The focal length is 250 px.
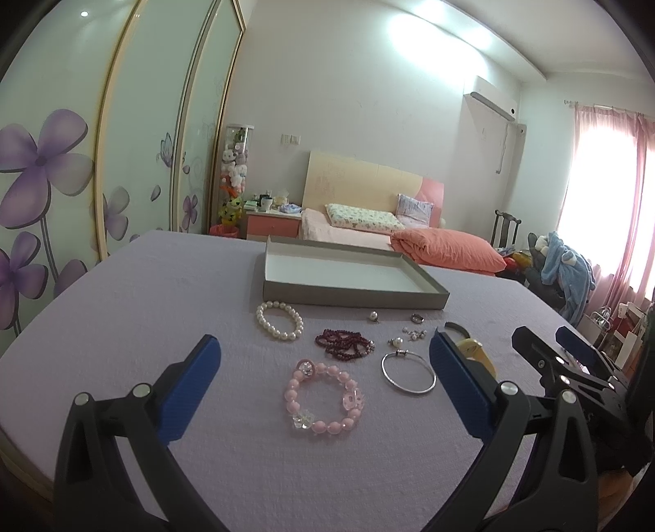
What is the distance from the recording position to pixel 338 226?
6.474 feet

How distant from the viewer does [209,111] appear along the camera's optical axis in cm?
156.0

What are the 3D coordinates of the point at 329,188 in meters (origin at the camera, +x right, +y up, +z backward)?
(0.030, 0.733, -2.270)

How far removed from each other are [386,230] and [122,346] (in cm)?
200.4

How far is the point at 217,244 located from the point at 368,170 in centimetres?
205.9

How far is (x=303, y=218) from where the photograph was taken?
209.4 cm

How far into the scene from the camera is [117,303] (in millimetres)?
262

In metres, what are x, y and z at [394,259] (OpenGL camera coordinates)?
(0.165, 0.019, -0.596)

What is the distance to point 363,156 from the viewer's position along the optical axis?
2.256 m

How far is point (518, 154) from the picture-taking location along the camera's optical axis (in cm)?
234.1

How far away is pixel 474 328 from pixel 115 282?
0.618m

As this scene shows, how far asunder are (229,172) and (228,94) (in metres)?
0.800

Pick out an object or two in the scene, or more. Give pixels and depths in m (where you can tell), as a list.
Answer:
- dark red bead string (345, 344)
- empty grey tray (352, 296): 0.376 m
- white pearl bracelet (279, 320)
- pink bead bracelet (324, 397)
- silver bangle (408, 371)

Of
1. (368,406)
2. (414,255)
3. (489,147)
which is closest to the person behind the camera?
(368,406)

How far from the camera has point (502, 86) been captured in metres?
1.921

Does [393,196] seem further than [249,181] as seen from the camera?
Yes

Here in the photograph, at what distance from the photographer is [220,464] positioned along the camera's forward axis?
0.443ft

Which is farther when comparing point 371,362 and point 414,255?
point 414,255
